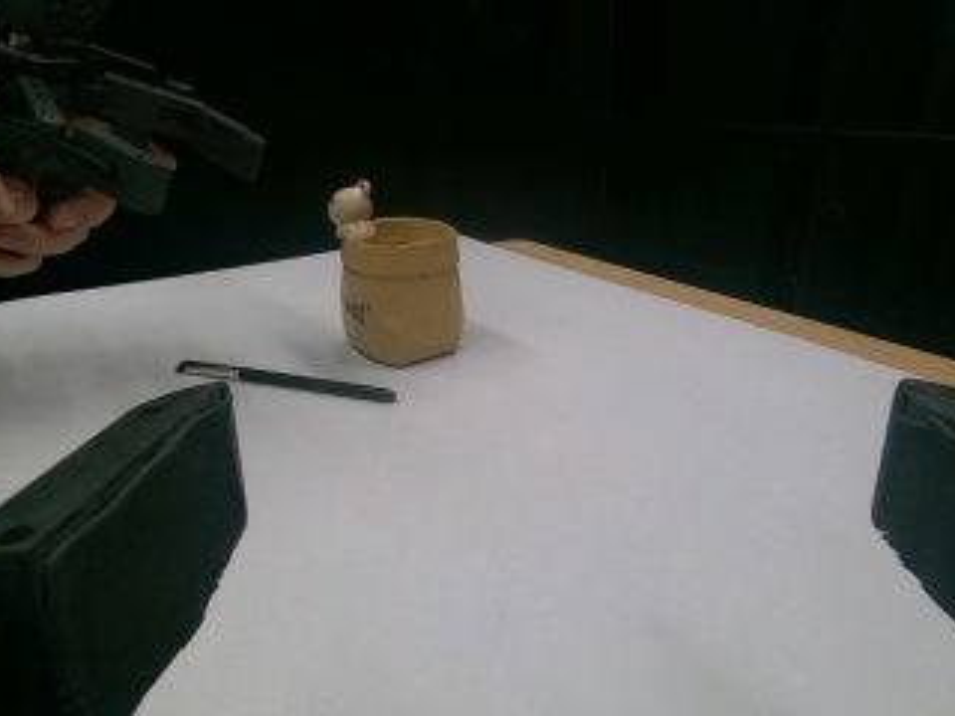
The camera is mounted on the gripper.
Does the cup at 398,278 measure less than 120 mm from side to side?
yes
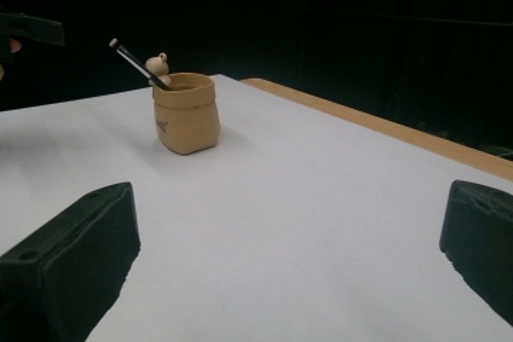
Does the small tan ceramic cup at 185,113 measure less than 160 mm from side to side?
yes
